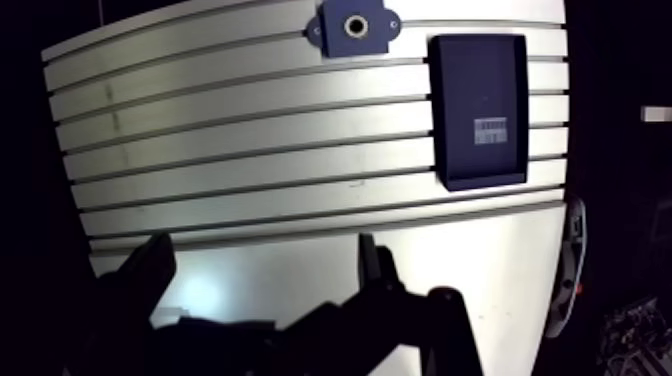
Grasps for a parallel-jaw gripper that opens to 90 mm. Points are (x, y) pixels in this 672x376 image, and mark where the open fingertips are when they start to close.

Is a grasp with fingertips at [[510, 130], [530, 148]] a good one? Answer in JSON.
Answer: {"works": true}

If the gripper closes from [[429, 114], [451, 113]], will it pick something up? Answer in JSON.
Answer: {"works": true}

